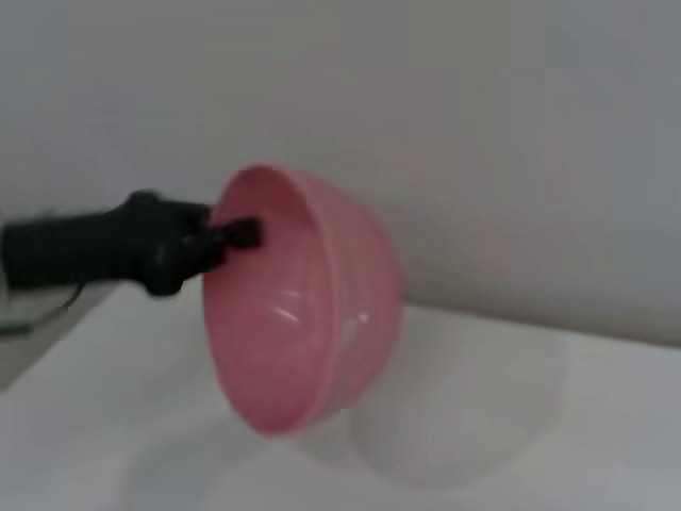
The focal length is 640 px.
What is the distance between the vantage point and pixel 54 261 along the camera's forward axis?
1.229 ft

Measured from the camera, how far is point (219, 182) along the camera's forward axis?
24.22 inches
